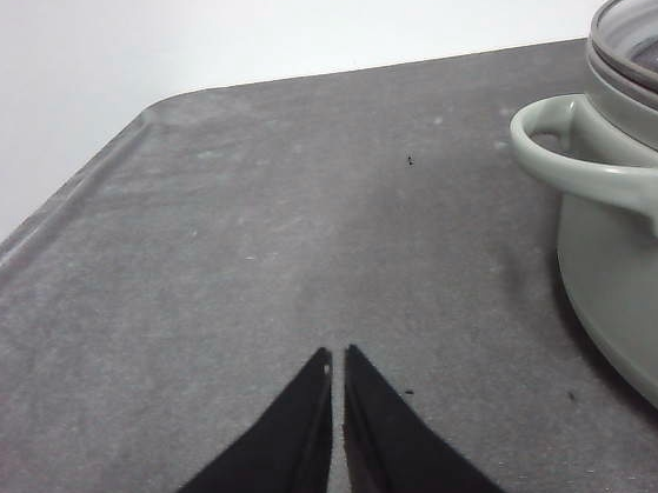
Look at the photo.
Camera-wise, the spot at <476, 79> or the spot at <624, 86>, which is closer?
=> the spot at <624, 86>
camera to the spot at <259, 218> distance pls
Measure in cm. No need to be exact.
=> ~43 cm
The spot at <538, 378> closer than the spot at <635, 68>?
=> no
